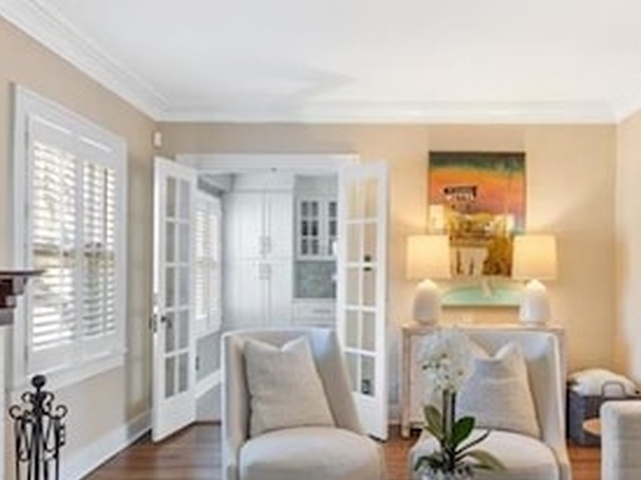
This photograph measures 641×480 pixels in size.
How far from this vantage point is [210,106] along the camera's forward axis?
5149 mm

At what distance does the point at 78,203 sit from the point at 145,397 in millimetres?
1739

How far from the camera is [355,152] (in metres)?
5.10

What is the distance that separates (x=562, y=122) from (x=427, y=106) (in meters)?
1.08

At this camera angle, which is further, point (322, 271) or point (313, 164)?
point (322, 271)

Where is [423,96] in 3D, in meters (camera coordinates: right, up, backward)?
(0.79, 1.07, -4.77)

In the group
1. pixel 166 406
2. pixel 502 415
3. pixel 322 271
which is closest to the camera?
pixel 502 415

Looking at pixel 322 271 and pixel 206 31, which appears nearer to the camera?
pixel 206 31

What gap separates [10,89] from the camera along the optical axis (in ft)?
10.7

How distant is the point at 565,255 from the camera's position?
16.0ft

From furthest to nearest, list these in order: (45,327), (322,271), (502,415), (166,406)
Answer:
(322,271)
(166,406)
(45,327)
(502,415)

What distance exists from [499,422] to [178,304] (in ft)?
9.43

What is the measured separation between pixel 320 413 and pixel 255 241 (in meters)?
4.32

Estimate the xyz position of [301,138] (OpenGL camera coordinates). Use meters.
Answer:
(-0.12, 0.80, -5.15)

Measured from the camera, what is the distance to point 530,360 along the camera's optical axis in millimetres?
3186

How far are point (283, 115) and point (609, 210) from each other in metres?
2.69

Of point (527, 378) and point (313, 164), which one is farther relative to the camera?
point (313, 164)

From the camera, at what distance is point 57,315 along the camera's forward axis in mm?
3647

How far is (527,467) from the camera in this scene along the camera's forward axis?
8.61 feet

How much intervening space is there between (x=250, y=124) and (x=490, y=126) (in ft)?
6.27

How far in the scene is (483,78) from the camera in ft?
14.0

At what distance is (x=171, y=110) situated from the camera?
5.23m

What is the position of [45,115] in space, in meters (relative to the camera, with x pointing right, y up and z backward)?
(-1.43, 0.65, -3.54)
